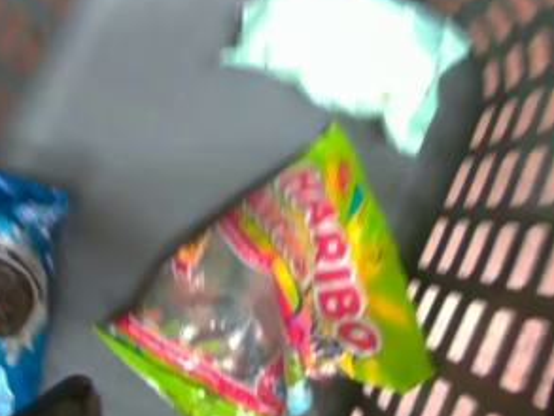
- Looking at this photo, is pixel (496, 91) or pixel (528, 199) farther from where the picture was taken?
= pixel (496, 91)
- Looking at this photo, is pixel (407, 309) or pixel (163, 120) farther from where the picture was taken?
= pixel (163, 120)
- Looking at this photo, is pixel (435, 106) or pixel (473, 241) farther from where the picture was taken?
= pixel (435, 106)
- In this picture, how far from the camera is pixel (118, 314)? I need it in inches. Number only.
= 13.5
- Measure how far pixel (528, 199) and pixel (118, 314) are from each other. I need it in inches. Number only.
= 8.7
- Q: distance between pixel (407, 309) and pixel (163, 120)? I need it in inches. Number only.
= 6.7
